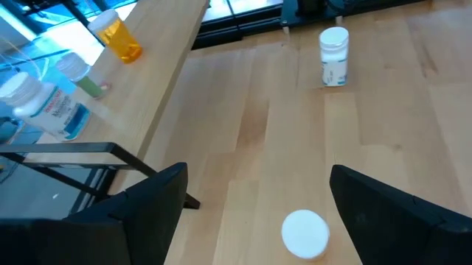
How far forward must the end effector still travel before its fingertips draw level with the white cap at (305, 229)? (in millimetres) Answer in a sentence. Along the gripper's pointing direction, the white cap at (305, 229) lies ahead of the fingertips by 94 mm.
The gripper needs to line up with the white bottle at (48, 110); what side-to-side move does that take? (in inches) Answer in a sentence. Compared with the fingertips, the white bottle at (48, 110) sits off to the side by 9.2 in to the left.
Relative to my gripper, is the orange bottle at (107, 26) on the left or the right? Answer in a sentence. For alignment with the orange bottle at (107, 26), the direction of travel is left.
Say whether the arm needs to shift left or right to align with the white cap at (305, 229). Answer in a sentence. To center on the white cap at (305, 229), the arm must translate right.
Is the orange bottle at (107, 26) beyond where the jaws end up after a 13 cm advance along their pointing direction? yep
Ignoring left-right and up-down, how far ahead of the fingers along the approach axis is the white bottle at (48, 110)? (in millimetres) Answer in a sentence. Depth-wise, along the approach, the white bottle at (48, 110) lies in front of the fingers by 174 mm.
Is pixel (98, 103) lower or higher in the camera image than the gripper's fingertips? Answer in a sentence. In the camera image, pixel (98, 103) appears higher than the gripper's fingertips.
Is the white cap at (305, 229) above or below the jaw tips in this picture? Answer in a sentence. The white cap at (305, 229) appears below the jaw tips in the picture.
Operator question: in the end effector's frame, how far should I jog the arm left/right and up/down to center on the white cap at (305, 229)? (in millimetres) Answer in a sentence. The sideways and vertical offset from the gripper's axis to the white cap at (305, 229) is 57 mm to the right and 113 mm down.
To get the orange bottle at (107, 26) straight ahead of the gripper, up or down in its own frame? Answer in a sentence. In the gripper's frame, the vertical direction toward the orange bottle at (107, 26) is up.
